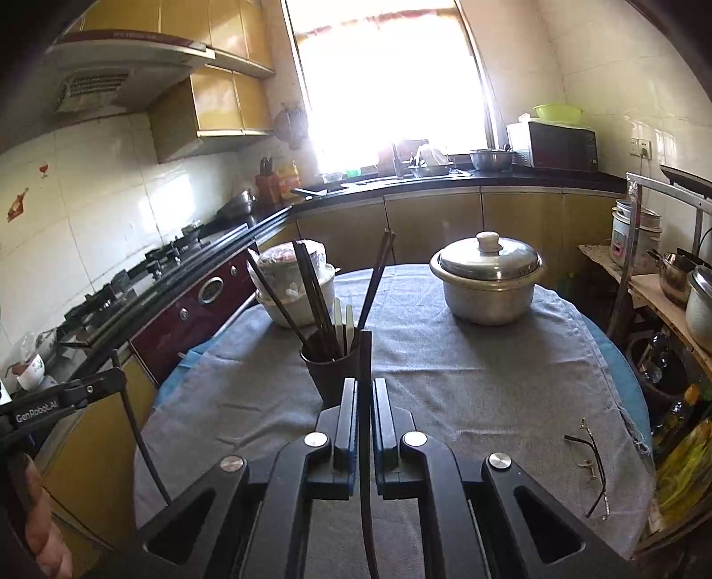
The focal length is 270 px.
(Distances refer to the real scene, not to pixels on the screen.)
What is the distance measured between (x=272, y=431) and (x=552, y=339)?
0.472 m

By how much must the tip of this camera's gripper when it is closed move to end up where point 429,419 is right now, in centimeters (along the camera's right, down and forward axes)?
(8.7, 10.0, 19.8)

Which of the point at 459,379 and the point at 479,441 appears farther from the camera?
the point at 459,379

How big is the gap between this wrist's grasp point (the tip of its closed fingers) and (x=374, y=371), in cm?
30.1

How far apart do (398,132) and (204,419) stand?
5.815 feet

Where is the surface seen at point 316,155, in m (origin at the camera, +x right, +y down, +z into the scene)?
(-0.288, -1.018, 1.541)

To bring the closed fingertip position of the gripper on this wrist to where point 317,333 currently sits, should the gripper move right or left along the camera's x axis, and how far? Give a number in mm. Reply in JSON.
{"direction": "left", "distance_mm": 60}

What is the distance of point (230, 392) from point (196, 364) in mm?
156

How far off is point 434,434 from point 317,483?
28.3cm

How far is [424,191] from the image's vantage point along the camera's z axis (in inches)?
41.71

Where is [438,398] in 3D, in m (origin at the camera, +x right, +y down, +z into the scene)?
(0.106, 0.116, 0.352)

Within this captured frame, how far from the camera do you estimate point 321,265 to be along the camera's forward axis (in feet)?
1.845

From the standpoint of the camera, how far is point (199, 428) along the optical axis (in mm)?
372

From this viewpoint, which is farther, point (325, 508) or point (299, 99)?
point (299, 99)

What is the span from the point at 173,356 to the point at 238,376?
23.0 cm

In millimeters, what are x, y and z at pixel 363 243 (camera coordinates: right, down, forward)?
(12, -323, 1235)

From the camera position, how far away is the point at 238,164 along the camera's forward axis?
1.566 m

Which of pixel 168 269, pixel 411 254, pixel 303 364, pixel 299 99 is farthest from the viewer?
pixel 299 99

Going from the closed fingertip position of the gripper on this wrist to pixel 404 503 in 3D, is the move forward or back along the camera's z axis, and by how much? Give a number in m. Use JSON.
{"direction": "forward", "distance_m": 0.109}

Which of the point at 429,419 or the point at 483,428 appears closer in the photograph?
the point at 483,428

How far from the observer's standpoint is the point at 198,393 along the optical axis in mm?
449

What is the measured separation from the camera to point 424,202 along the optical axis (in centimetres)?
108.6

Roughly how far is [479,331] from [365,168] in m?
1.513

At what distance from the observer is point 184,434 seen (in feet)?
1.191

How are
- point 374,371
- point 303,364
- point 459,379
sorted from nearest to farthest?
point 459,379 → point 374,371 → point 303,364

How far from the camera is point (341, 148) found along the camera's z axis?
61.51 inches

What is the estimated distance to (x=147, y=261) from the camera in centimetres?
80.4
